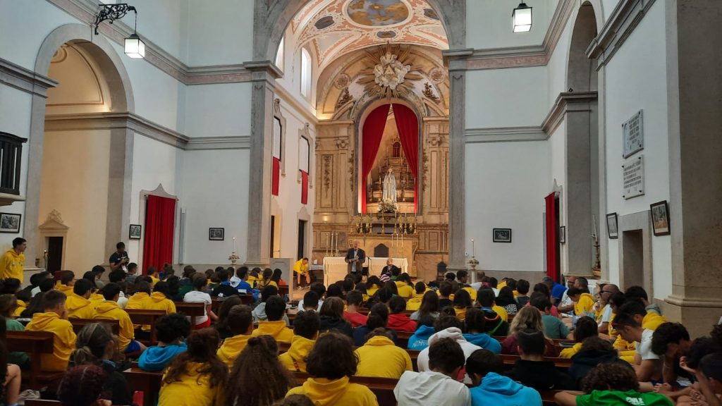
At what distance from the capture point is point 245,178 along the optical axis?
14.8m

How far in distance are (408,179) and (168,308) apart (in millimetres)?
17516

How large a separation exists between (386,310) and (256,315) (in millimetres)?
1835

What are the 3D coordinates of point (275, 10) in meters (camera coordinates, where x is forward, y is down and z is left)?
(14.77, -5.19, 2.31)

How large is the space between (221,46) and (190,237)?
5.31 meters

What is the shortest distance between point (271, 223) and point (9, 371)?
14.0 meters

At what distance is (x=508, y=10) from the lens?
13.5 meters

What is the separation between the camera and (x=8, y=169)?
8.48m

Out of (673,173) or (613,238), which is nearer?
(673,173)

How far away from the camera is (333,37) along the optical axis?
20750mm

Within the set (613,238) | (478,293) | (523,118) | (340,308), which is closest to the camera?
(340,308)

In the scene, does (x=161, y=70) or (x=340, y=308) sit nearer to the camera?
(x=340, y=308)

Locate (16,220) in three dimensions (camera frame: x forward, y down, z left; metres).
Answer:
(9.31, 0.29, 5.86)

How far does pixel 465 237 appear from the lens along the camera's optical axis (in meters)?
13.5

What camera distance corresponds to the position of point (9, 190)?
8.48 metres

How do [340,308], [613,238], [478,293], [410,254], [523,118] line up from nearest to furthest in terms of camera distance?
[340,308], [478,293], [613,238], [523,118], [410,254]

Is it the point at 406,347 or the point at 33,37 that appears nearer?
the point at 406,347

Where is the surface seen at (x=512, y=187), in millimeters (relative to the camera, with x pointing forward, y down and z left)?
(13359, -370, -3694)

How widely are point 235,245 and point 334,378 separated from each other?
1222cm

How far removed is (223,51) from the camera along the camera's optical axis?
15.0 m

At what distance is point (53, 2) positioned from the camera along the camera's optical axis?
10.2 meters

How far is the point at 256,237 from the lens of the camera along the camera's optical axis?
47.3 ft

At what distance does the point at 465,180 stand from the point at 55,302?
10508mm
